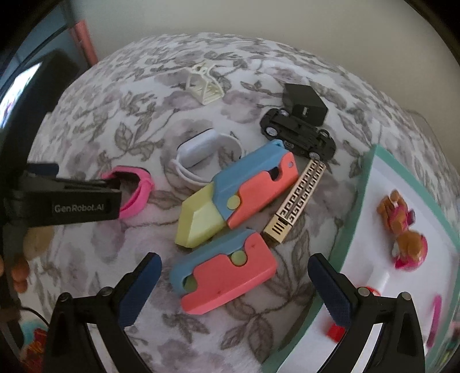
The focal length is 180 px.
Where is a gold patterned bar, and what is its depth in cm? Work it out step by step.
Pixel: (299, 201)
Edges: (286, 196), (304, 208)
Span in pixels = sqrt((304 - 286)^2 + (208 - 196)^2) = 22 px
Real span: about 1.6 cm
Distance from the camera = focal length * real span / span in pixels = 180 * 1.6 / 22 = 13.1 cm
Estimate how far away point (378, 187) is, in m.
0.15
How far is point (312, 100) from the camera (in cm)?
15.7
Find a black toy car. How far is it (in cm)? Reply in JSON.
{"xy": [299, 132], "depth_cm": 14.6}
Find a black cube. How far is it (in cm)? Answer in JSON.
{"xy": [305, 103], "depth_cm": 15.4}
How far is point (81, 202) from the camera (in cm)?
7.7
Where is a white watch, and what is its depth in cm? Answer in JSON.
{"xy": [203, 149], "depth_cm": 14.6}
